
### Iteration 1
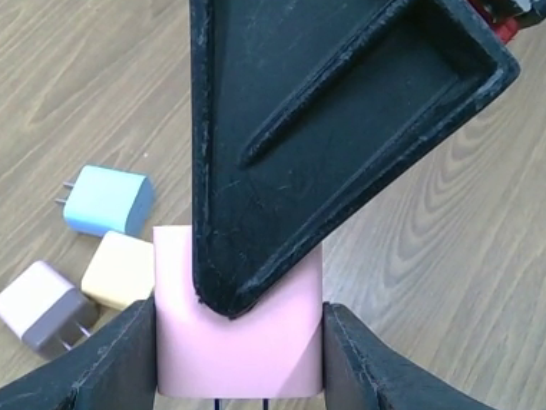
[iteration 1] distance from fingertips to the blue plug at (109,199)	22.2 cm

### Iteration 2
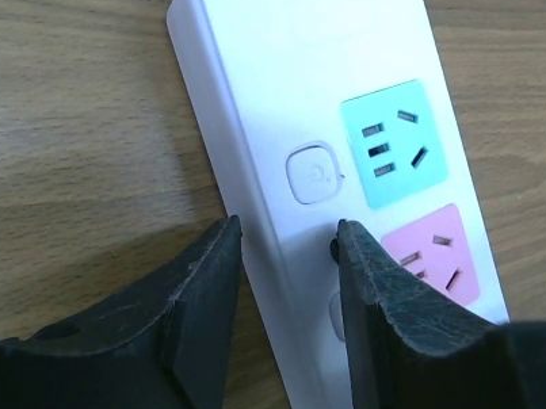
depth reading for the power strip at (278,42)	14.6 cm
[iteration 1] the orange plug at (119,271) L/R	left
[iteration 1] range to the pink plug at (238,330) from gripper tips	1.6 cm
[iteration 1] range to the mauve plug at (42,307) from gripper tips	20.6 cm
